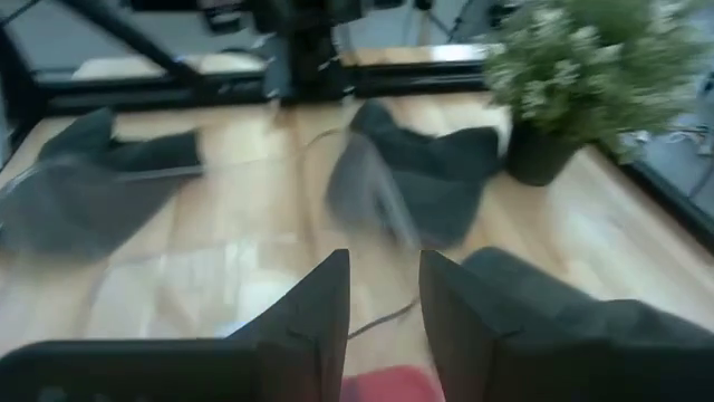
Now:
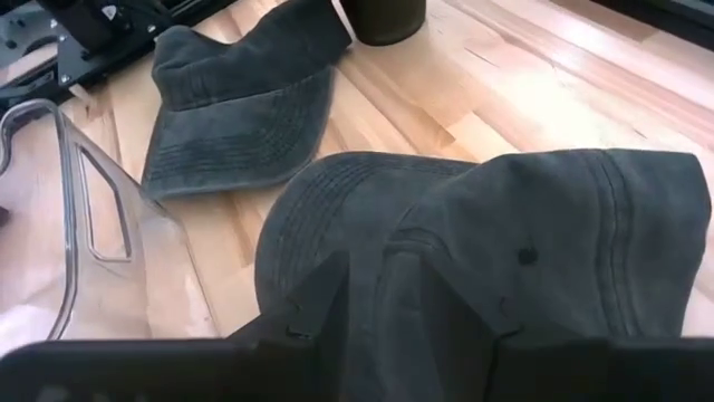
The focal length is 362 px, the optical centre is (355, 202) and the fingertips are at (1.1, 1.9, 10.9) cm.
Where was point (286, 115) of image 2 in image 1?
[455, 203]
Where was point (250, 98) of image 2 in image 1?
[436, 181]
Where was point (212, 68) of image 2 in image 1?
[420, 150]
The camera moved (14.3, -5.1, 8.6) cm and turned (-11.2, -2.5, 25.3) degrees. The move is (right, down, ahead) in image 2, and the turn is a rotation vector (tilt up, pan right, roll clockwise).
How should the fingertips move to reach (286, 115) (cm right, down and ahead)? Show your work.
Same point in image 1: (455, 203)
Lens distortion: small
With the camera's turn undone = (455, 203) rotated by (11.2, 2.5, -25.3) degrees = (450, 84)
Shift in x = 450 - 286 = 164 px
Pixels from centre = 450 - 355 = 95 px
Depth = (focal length * move right - pixels from centre * move ahead) / shift = (362 * 14.3 - 95 * 8.6) / 164 = (5176.6 - 817) / 164 = 4359.6 / 164 = 26.6 cm
Right of the camera = (x - centre x) * depth / focal length = (286 - 355) * 26.6 / 362 = -5.1 cm
Down from the camera = (y - centre y) * depth / focal length = (115 - 202) * 26.6 / 362 = -6.4 cm
Offset = (right, down, depth) - fingertips = (-5.1, -6.4, 26.6) - (1.1, 1.9, 10.9) = (-6.2, -8.3, 15.7) cm
Would closing now pinch that exact spot? no
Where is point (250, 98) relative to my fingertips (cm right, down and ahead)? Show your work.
Same point in image 1: (436, 181)
Lens distortion: small
With the camera's turn undone = (436, 181) rotated by (11.2, 2.5, -25.3) degrees = (422, 72)
Shift in x = 422 - 250 = 172 px
Pixels from centre = 422 - 355 = 67 px
Depth = (focal length * move right - pixels from centre * move ahead) / shift = (362 * 14.3 - 67 * 8.6) / 172 = (5176.6 - 576.2) / 172 = 4600.4 / 172 = 26.7 cm
Right of the camera = (x - centre x) * depth / focal length = (250 - 355) * 26.7 / 362 = -7.7 cm
Down from the camera = (y - centre y) * depth / focal length = (98 - 202) * 26.7 / 362 = -7.7 cm
Offset = (right, down, depth) - fingertips = (-7.7, -7.7, 26.7) - (1.1, 1.9, 10.9) = (-8.8, -9.6, 15.8) cm
Would closing now pinch that exact spot? no
